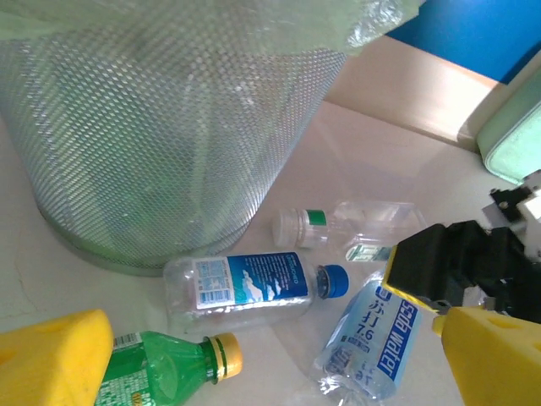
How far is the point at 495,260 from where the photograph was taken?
8.04 inches

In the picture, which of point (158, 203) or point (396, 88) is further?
point (396, 88)

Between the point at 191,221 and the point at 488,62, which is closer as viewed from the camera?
the point at 191,221

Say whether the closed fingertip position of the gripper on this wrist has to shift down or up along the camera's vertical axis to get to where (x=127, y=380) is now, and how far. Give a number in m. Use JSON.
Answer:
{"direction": "down", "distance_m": 0.065}

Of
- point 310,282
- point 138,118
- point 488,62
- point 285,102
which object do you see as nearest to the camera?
point 138,118

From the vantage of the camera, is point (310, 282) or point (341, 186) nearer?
point (310, 282)

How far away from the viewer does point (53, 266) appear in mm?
271

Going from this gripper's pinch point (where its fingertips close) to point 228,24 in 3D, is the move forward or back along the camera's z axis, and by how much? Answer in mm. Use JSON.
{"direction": "forward", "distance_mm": 36}

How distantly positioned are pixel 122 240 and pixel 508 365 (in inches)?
9.20

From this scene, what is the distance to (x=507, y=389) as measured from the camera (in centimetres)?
7.0

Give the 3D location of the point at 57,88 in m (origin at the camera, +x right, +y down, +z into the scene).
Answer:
(-0.094, -0.050, 0.145)

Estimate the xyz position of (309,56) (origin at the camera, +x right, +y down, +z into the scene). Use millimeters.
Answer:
(19, -72, 164)

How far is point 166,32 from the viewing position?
0.13 meters

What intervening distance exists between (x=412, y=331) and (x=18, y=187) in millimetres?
373

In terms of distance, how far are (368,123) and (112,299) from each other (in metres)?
0.51

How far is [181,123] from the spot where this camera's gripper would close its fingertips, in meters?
0.11

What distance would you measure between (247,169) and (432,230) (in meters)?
0.14

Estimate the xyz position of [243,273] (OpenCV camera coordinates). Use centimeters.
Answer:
(-2.1, 5.5, 26.0)

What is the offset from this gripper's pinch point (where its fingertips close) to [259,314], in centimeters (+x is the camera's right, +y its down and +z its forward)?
(-1.1, 5.4, 17.1)

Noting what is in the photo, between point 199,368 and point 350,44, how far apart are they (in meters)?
0.21

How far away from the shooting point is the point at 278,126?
20.1 cm

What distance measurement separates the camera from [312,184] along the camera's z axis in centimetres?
44.3

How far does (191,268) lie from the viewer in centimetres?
25.2

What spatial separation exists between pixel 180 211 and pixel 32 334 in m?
0.15

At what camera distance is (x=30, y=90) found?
0.492 ft

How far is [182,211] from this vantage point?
0.723 feet

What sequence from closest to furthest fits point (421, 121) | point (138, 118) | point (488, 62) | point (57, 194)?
point (138, 118)
point (57, 194)
point (488, 62)
point (421, 121)
